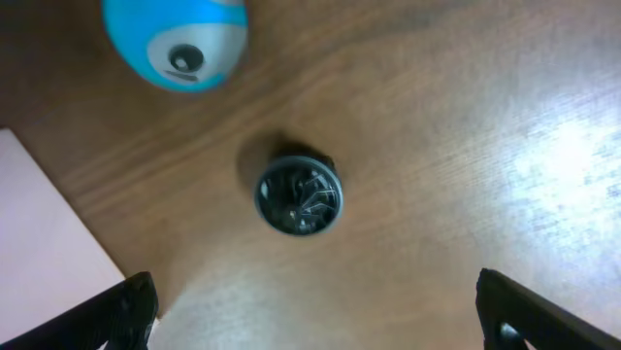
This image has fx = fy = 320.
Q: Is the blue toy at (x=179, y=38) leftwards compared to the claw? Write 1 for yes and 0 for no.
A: 1
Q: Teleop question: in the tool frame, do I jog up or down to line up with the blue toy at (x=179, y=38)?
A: Up.
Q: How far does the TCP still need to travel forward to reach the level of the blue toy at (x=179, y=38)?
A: 6.1 cm.
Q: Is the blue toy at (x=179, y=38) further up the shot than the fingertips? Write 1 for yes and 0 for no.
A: 1.
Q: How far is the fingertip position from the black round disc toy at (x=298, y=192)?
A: 8.7 cm.
